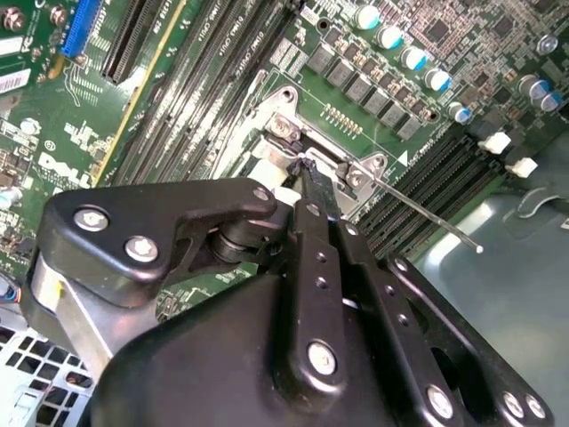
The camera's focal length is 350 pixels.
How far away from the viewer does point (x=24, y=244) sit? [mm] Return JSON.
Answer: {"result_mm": 202}
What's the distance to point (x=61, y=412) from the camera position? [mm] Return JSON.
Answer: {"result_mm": 237}
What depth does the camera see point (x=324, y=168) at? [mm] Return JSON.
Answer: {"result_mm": 175}
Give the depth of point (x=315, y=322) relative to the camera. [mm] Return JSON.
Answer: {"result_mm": 72}
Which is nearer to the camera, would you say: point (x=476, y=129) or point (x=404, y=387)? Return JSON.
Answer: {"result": "point (x=404, y=387)"}
